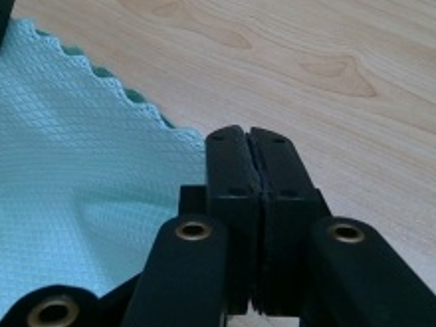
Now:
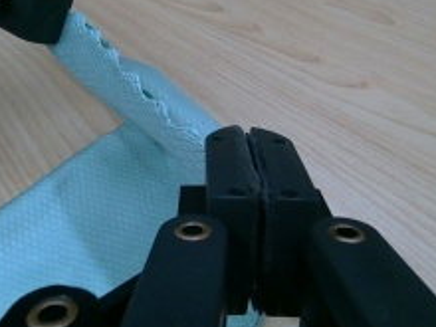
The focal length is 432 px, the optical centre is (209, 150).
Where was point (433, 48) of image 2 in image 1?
[293, 78]
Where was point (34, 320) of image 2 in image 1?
on the gripper
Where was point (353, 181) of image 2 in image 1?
hidden
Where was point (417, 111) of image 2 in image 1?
hidden
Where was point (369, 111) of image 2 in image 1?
hidden
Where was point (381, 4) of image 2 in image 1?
[237, 21]
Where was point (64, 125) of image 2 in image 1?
out of view
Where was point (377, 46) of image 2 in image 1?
[230, 82]
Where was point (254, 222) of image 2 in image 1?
on the gripper
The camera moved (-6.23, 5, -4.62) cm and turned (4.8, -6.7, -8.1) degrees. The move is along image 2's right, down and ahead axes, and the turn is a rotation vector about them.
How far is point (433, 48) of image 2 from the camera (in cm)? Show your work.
In image 1: (293, 78)
Lens distortion: small
Without the rotation = (293, 78) rotated by (-4.8, 6.7, 8.1) degrees = (353, 129)
Parallax in y = 129 - 48 = 81 px
Pixels from centre = 129 - 150 = -21 px
Depth = (focal length * move down - pixels from centre * move ahead) / parallax = (432 * 5 - (-21) * (-4.62)) / 81 = (2160 - 97.02) / 81 = 2062.98 / 81 = 25.5 cm
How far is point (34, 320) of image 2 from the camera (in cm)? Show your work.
In image 1: it moves with the camera, so can't triangulate
Depth by eye: about 5.5 cm
